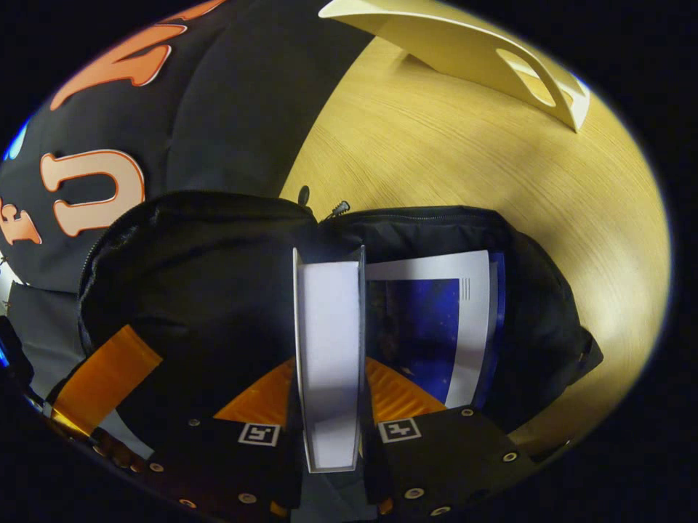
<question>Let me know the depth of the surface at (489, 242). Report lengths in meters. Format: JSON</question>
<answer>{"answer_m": 0.166}</answer>
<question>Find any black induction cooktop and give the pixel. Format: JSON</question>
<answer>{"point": null}</answer>
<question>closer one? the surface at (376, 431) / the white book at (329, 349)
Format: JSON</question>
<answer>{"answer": "surface at (376, 431)"}</answer>
